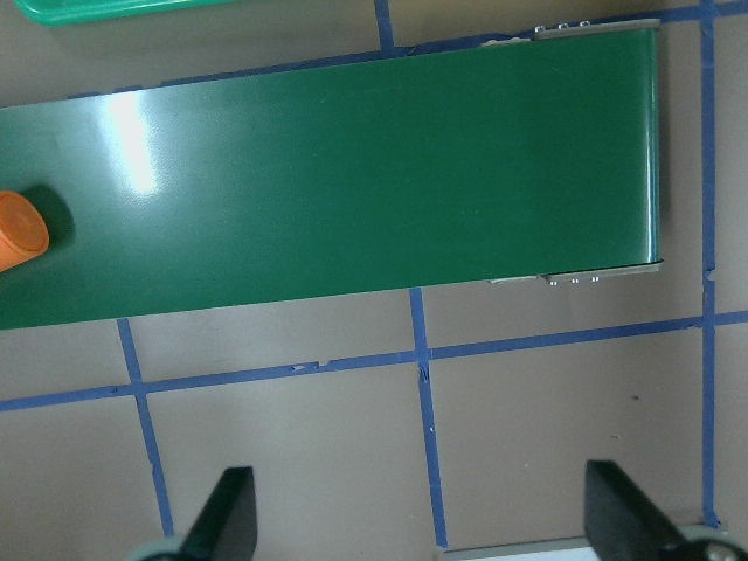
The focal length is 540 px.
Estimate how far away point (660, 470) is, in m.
0.477
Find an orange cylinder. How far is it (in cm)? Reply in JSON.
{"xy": [25, 236], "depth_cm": 35.3}
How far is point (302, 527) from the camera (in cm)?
49.5
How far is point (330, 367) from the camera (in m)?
0.461
